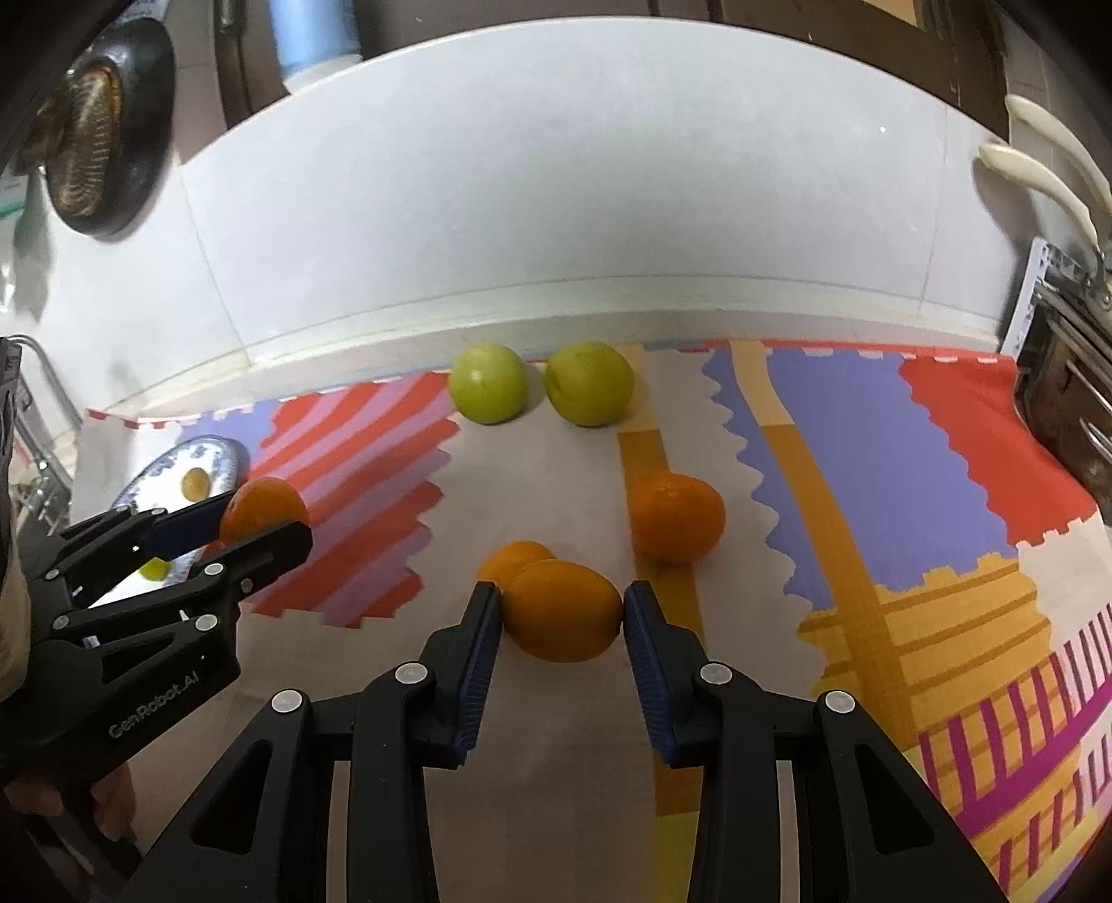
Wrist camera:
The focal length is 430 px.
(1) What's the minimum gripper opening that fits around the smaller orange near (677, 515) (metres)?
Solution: 0.038 m.
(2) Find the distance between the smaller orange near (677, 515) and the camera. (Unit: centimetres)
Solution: 16.1 cm.
